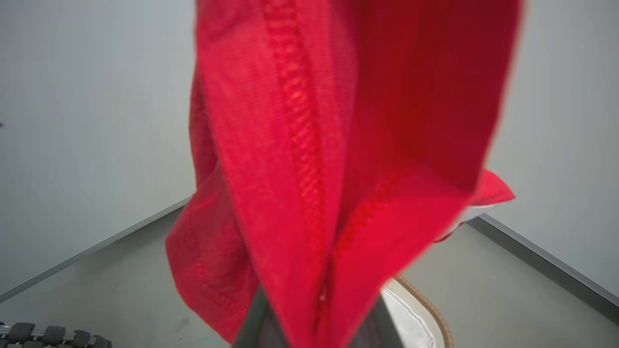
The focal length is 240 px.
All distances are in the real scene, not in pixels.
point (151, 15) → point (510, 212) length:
30.6in.
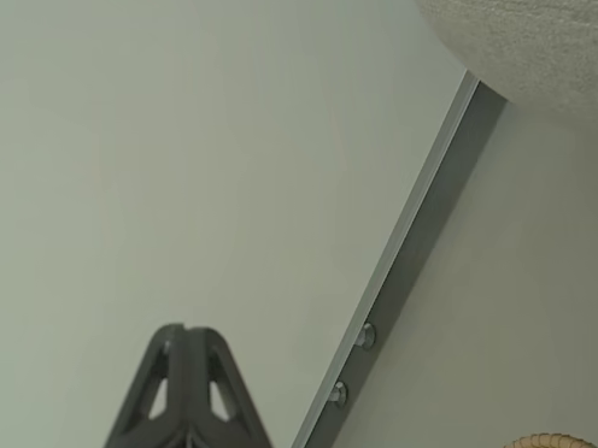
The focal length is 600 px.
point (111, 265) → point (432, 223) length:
16.3in.
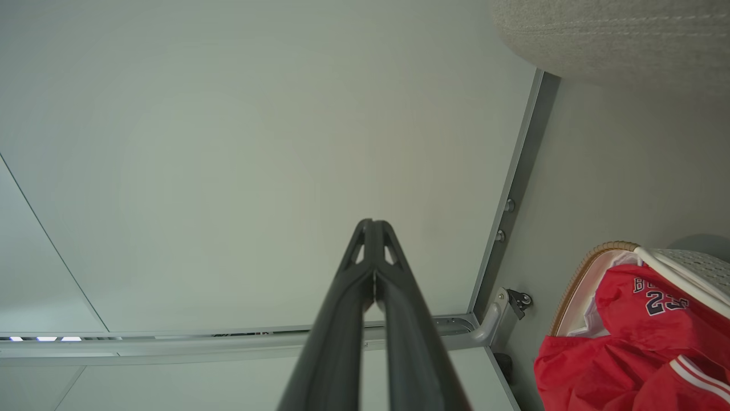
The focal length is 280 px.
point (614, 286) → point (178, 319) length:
41.5in.
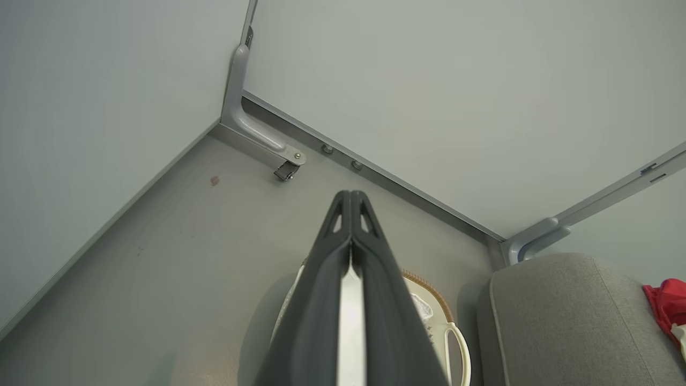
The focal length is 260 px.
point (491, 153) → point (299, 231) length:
20.1in.
